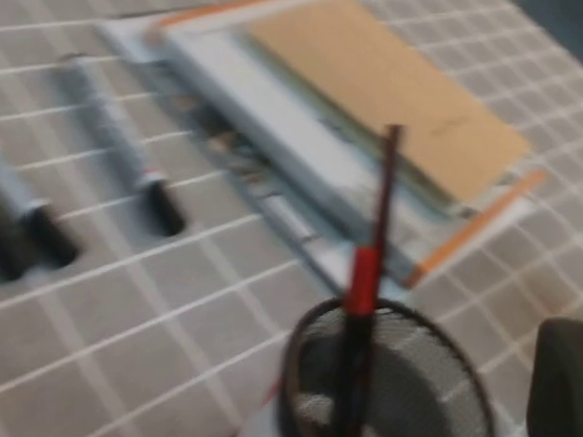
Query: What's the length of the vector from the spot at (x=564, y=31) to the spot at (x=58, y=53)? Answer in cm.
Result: 158.7 cm.
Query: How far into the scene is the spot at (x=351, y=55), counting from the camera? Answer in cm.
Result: 56.3 cm.
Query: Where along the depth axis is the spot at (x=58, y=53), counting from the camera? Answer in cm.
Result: 49.2 cm.
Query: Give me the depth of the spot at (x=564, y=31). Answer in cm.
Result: 181.5 cm.
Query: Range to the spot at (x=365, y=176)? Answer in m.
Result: 0.488 m.
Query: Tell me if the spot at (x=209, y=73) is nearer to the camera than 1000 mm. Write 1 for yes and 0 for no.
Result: 1
